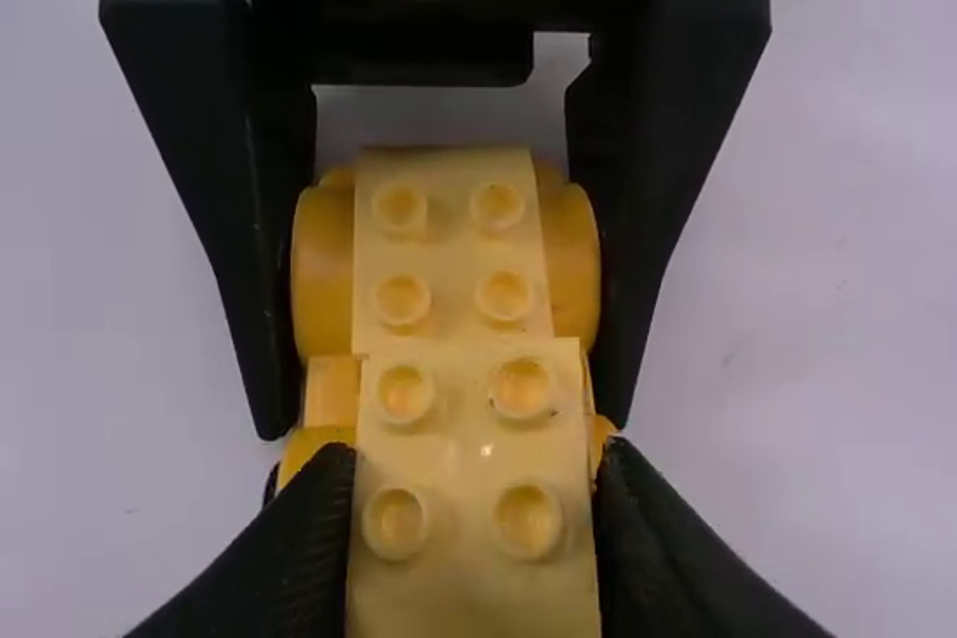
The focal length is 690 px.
> From fingertips to the pale yellow block at 474,546, what's the distance, in cm?
1.4
